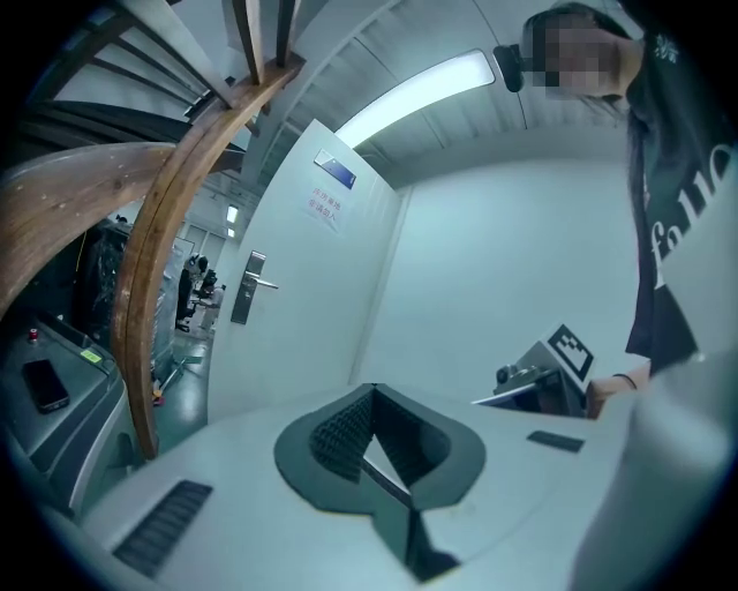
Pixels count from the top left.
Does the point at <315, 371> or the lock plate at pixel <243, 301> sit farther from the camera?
The point at <315, 371>
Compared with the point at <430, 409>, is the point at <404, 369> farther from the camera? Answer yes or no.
Yes
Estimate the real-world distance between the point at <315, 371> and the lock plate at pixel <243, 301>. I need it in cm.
57.9 cm
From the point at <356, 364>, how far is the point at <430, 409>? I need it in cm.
120.7 cm
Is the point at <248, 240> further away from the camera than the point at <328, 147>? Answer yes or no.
No
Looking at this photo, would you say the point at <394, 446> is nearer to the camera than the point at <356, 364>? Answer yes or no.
Yes
